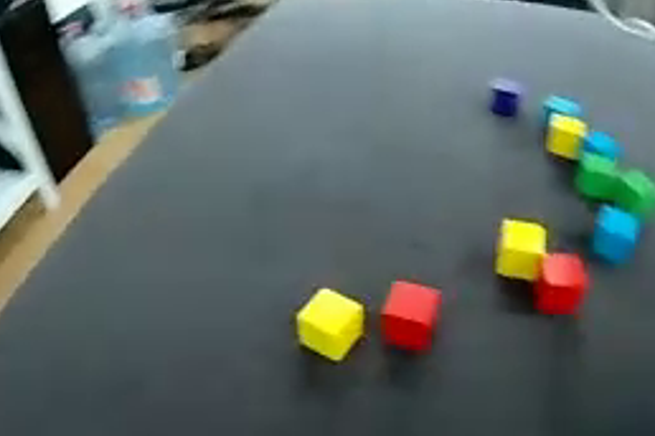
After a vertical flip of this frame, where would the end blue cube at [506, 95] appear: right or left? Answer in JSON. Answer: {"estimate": "right"}
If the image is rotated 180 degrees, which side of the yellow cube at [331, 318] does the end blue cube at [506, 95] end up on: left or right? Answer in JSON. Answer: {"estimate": "left"}
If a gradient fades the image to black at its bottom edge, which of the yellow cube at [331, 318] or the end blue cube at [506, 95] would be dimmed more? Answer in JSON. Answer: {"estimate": "the yellow cube"}
